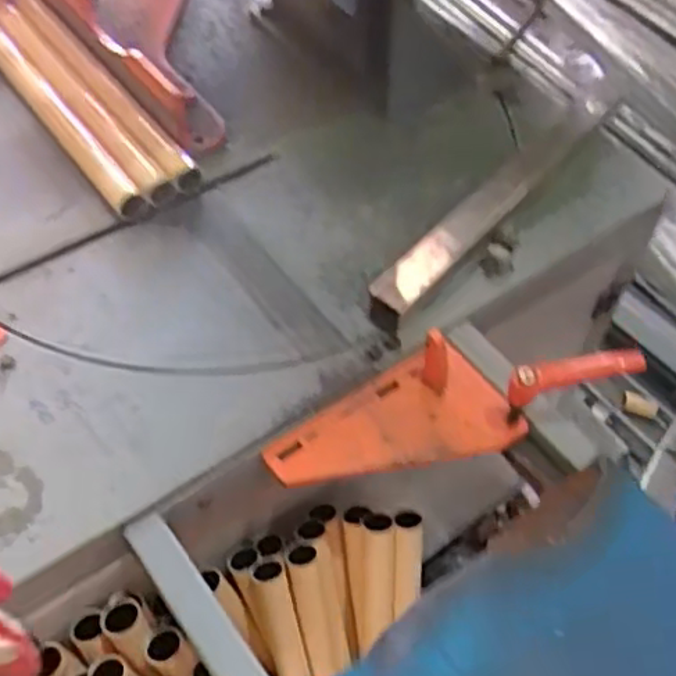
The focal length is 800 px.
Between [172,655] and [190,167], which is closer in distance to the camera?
[172,655]

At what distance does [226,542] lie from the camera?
64.7 cm

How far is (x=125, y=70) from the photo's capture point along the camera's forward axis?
2.422 ft

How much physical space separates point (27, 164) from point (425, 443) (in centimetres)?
44.3

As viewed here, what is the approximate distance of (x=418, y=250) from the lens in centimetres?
64.9

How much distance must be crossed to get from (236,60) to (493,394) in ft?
1.500

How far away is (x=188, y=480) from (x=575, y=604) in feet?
0.889

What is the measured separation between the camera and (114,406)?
59.0 cm

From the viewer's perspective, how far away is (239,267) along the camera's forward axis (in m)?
0.680

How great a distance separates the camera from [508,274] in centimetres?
67.7

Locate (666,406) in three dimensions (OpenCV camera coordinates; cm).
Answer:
(52.2, 10.8, 125.6)

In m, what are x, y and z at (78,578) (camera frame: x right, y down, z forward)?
(-0.178, 0.165, 0.548)

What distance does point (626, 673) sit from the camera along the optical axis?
47.8 cm

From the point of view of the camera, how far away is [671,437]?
1.220 meters

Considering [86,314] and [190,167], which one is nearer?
[86,314]

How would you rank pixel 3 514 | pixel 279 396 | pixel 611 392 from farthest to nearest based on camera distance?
pixel 611 392
pixel 279 396
pixel 3 514

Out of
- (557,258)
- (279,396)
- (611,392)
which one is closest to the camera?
(279,396)

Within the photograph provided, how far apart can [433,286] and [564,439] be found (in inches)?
6.33

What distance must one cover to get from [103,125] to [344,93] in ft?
0.754

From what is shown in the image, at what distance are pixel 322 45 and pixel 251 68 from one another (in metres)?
0.077

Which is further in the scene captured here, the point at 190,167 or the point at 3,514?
the point at 190,167

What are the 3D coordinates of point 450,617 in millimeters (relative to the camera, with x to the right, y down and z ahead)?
(72, 177, 500)

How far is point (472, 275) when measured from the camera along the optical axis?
67.9cm
